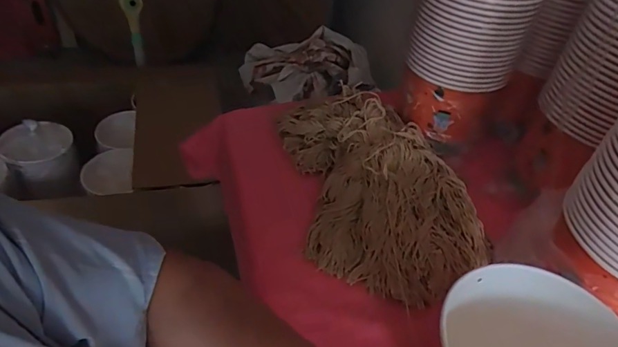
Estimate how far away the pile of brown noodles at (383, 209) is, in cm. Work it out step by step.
Endpoints: (330, 96), (425, 307)
True size ≈ 31.7 cm
Size in the image = √((425 - 330)² + (307 - 96)²) = 231 px
Focal length ≈ 440 px
Distance = focal length × true size / size in the image = 440 × 31.7 / 231 = 60.4 cm
